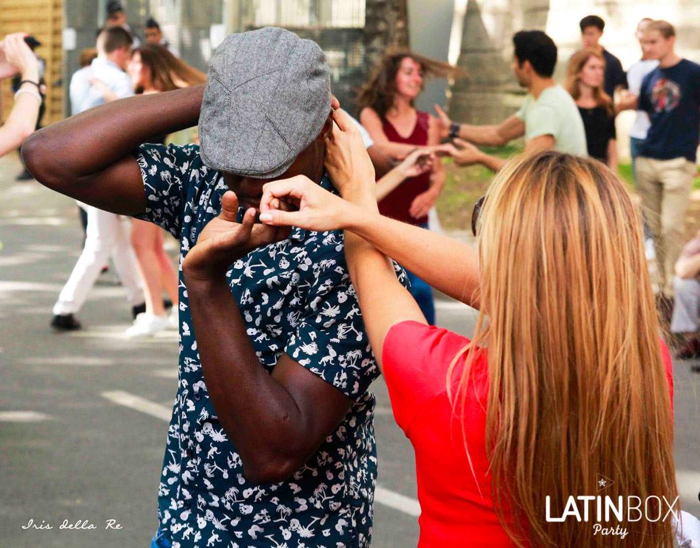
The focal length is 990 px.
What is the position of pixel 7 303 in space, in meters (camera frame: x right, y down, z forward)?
(-2.93, 0.25, 8.42)

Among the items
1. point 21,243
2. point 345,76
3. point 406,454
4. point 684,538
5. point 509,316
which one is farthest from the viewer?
point 345,76

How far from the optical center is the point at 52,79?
1942 centimetres

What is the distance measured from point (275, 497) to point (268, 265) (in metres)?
0.45

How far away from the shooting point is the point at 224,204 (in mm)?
1640

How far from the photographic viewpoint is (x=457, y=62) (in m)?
15.6

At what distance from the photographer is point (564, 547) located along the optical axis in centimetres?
162

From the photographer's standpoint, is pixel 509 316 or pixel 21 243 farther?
pixel 21 243

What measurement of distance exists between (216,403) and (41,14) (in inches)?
772

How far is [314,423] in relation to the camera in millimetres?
1741

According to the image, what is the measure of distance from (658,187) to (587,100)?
37.4 inches

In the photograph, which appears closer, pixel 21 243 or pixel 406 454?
pixel 406 454

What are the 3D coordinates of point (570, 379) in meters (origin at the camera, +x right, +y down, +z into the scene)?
(0.34, 0.16, 1.52)

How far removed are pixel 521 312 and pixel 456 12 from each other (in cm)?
1472

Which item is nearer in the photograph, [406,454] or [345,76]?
[406,454]

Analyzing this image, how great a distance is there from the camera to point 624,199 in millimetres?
1594

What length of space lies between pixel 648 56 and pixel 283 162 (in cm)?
723

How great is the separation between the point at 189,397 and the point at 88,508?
267cm

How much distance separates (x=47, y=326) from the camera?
770 cm

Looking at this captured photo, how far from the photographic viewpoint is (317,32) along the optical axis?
16109 mm

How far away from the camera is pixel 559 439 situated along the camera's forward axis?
1539mm

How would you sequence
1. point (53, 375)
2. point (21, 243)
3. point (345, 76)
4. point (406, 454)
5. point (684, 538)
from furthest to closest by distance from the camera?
point (345, 76) → point (21, 243) → point (53, 375) → point (406, 454) → point (684, 538)

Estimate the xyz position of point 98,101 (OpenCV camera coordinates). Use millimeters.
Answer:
(-2114, -1445, 8266)
